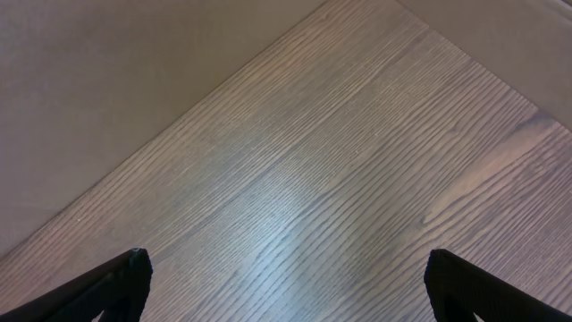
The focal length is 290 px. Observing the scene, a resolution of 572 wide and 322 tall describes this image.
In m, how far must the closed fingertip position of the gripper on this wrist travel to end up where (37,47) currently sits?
0.322

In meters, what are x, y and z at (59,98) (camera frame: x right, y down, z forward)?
(-0.250, -0.068, 0.320)

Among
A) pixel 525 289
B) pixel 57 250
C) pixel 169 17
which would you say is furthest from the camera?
pixel 57 250

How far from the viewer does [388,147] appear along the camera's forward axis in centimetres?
44.4

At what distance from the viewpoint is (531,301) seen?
61mm

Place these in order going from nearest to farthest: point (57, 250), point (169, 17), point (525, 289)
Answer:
point (169, 17)
point (525, 289)
point (57, 250)

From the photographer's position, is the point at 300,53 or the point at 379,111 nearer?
the point at 379,111

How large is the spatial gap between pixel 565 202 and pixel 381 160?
0.829ft

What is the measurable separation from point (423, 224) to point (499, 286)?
0.376 metres

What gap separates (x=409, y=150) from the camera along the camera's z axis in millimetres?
439

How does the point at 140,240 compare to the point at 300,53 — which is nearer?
the point at 140,240

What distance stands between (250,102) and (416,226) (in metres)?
0.318

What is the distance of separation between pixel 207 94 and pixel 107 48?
0.621ft

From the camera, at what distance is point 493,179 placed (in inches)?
16.38

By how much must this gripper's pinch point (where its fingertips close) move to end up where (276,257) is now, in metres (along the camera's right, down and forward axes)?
(-0.010, 0.104, 0.319)

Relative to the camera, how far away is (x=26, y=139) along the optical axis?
330mm

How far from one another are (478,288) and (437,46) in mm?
515

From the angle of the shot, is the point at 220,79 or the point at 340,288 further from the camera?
the point at 220,79

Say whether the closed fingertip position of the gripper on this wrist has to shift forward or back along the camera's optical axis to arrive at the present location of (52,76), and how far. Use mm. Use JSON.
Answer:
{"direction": "forward", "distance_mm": 202}

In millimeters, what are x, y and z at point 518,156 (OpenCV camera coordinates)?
(346, -6, 422)

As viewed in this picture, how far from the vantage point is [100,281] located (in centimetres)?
7.1

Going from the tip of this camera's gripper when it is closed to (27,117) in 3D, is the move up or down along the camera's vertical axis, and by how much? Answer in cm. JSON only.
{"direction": "up", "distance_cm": 8.1}

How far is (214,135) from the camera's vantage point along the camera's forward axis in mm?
475

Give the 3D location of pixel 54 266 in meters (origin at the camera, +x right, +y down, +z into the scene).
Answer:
(-0.353, 0.163, 0.441)

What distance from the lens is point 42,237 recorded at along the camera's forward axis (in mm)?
455

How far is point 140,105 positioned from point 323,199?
295mm

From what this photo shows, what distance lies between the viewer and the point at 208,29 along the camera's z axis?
1.284 ft
